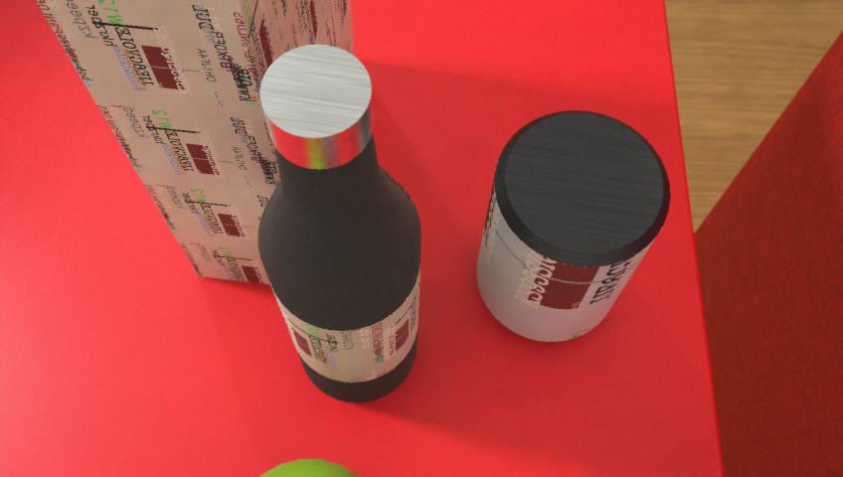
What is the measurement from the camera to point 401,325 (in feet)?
1.158

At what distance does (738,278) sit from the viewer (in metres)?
0.878

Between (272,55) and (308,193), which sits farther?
(272,55)

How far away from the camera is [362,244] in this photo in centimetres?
28.6

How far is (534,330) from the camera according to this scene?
42.9cm

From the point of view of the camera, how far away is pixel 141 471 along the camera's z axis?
41.7 centimetres

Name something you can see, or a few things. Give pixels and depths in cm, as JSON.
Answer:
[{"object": "bottle", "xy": [338, 229], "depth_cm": 27.7}]

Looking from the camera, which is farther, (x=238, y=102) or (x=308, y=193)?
(x=238, y=102)

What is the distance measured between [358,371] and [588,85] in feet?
0.772

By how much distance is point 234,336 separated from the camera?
0.445 metres

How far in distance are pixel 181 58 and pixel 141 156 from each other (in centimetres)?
7.7

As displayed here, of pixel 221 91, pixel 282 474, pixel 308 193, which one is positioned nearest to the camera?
pixel 308 193

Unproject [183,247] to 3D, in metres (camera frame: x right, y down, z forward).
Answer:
(-0.116, 0.005, 0.423)

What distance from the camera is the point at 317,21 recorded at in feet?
1.233

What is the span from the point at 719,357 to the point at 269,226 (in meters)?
0.741

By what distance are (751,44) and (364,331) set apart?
1.393 meters

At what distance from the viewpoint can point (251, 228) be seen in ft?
1.285

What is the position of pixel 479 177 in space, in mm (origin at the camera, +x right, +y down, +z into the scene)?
(33, -34, 486)
